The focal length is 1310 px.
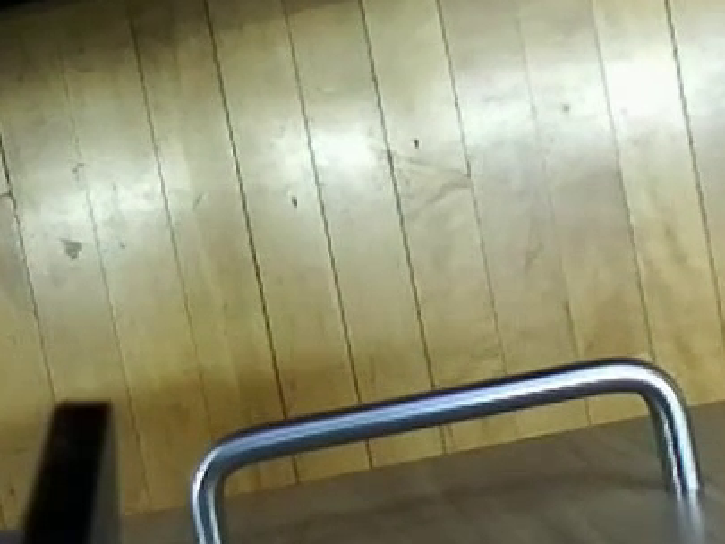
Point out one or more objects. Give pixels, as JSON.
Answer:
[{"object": "silver bar handle", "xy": [444, 408]}]

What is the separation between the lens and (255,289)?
983 millimetres

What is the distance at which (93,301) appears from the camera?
96.7 cm

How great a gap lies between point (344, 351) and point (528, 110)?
0.23 meters

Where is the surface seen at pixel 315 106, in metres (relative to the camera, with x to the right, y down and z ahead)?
(-0.037, -0.123, 0.985)

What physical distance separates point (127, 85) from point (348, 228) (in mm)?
196

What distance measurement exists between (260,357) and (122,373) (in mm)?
104

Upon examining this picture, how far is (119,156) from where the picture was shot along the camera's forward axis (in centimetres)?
96.7

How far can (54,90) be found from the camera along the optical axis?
96.1cm

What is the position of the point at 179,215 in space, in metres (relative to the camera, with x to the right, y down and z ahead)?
(-0.138, -0.042, 0.974)

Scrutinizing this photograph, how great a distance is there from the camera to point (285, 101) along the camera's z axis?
0.98 meters

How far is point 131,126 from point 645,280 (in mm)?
404

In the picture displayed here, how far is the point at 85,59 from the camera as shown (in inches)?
37.95

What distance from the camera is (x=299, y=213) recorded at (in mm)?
986

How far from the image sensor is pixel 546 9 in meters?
1.00
